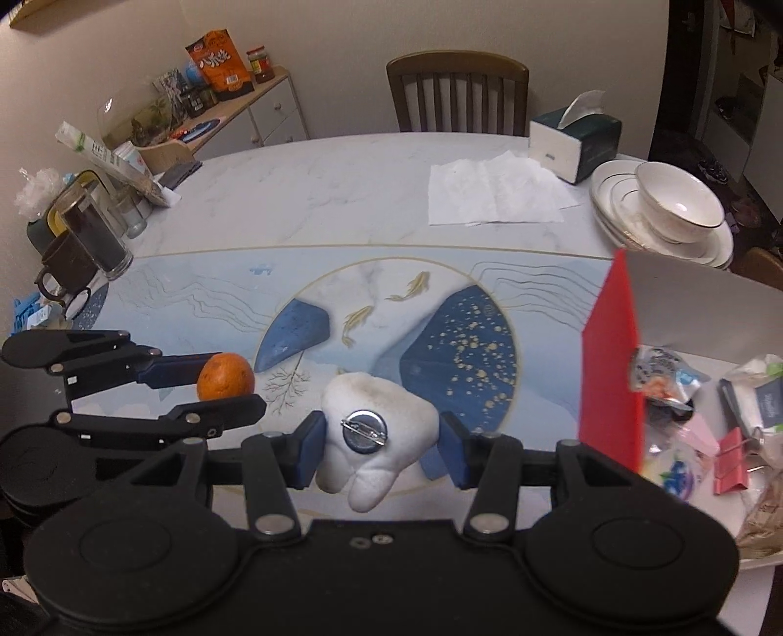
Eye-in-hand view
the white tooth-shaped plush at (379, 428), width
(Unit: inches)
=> 1.5 inches
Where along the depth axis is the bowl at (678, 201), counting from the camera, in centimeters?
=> 28.9 centimeters
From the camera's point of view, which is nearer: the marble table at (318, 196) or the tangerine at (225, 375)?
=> the tangerine
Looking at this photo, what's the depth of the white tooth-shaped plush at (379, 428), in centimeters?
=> 12.6 centimeters
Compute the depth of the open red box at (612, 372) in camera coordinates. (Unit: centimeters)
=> 19.9 centimeters
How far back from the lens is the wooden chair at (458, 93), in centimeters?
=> 97.2 centimeters
